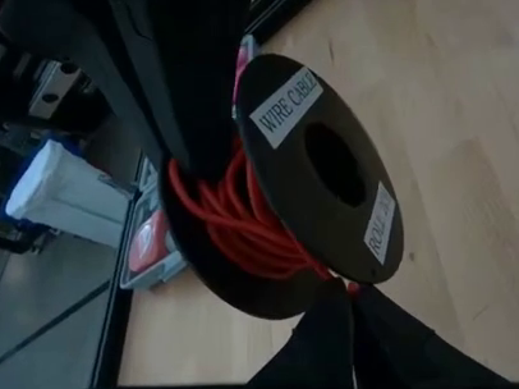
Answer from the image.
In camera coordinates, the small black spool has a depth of 0.10 m.
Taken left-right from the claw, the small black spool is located 0.01 m left.
